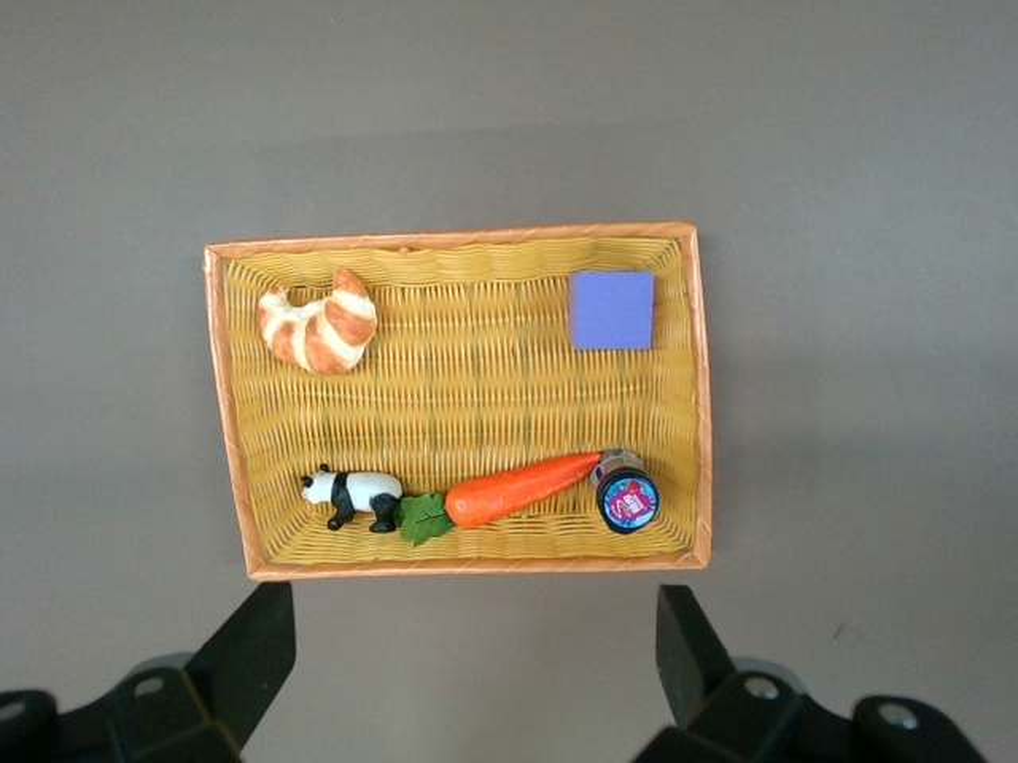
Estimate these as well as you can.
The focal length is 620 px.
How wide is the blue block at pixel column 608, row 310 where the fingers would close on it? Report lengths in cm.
6.5 centimeters
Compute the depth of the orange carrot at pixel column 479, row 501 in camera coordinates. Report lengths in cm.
53.8 centimeters
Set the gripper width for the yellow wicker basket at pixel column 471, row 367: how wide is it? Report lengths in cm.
27.9 centimeters
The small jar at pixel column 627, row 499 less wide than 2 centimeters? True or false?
false
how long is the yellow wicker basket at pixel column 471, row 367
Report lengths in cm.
39.7 centimeters
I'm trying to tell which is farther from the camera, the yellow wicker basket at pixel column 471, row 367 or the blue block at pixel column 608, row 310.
the yellow wicker basket
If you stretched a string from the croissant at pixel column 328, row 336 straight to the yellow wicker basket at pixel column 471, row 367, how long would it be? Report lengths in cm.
12.8 centimeters
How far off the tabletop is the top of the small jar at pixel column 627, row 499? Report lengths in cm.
9.1 centimeters
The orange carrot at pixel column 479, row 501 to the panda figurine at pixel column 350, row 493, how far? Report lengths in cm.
11.5 centimeters
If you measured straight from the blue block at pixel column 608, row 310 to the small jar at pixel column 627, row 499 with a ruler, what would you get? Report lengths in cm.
14.9 centimeters
